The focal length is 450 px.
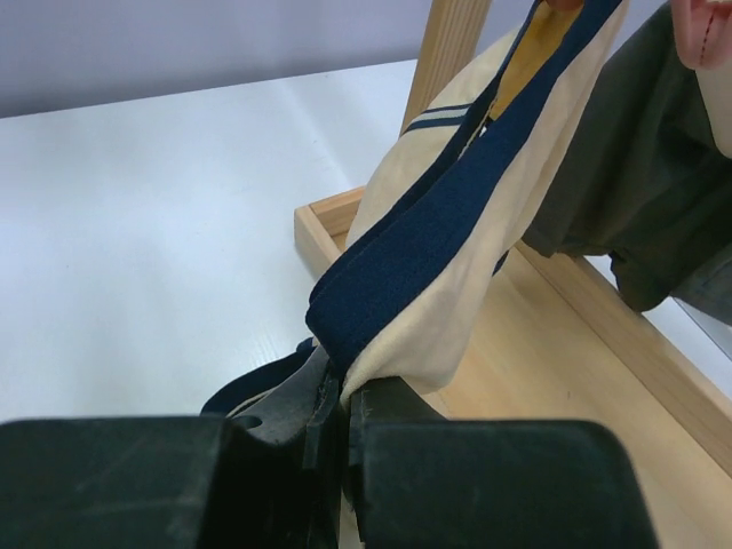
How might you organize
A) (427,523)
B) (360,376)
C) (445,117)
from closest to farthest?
1. (427,523)
2. (360,376)
3. (445,117)

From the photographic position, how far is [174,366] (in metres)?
0.39

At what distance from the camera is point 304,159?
22.04 inches

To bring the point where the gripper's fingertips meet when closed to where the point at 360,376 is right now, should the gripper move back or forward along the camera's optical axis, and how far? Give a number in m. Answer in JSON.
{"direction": "back", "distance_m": 0.053}

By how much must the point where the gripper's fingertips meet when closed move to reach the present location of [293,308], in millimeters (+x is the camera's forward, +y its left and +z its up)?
(287, 67, -10)

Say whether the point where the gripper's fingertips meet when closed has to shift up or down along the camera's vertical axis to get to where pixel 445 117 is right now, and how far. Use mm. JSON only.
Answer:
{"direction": "up", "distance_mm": 74}

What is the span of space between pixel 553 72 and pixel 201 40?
0.60m

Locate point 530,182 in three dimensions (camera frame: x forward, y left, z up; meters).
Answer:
(0.135, -0.048, 0.029)

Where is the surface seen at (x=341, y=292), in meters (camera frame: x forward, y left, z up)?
(0.098, 0.006, -0.003)

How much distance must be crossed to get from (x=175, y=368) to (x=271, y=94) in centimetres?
41.4

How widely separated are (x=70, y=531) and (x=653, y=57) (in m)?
0.34

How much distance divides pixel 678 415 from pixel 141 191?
1.925ft

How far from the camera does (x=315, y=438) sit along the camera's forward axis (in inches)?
2.38

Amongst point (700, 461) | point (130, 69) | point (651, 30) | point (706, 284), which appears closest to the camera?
point (651, 30)

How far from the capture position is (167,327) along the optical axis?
1.338 feet

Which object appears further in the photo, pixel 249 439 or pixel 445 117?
pixel 445 117

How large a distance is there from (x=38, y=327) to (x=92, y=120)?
292mm

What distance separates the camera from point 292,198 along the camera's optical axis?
20.45 inches

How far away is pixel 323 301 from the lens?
3.88 inches

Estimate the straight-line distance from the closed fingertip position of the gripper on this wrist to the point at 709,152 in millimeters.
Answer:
285

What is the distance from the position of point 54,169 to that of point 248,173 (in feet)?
0.70

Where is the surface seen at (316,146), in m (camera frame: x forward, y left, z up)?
(0.577, 0.066, 0.167)

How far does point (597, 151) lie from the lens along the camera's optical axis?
1.058 feet

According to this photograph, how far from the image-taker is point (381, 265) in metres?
0.10

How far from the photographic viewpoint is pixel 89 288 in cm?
42.0

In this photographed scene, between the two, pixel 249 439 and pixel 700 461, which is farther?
pixel 700 461

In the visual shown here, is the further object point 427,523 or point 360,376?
point 360,376
